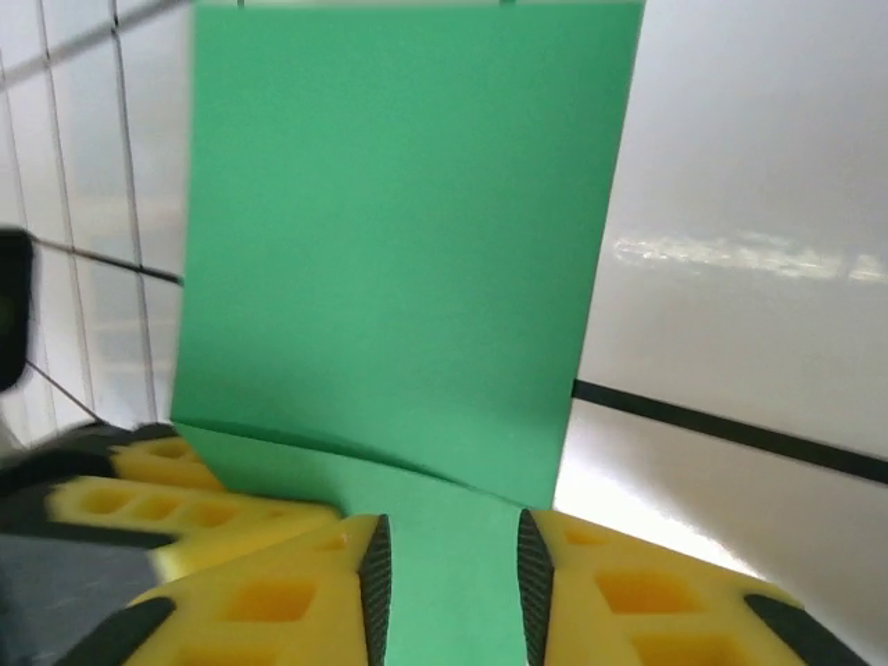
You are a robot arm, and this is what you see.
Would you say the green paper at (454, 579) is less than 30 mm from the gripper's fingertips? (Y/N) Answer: N
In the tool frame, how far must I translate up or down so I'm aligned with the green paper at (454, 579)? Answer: down by 43 mm
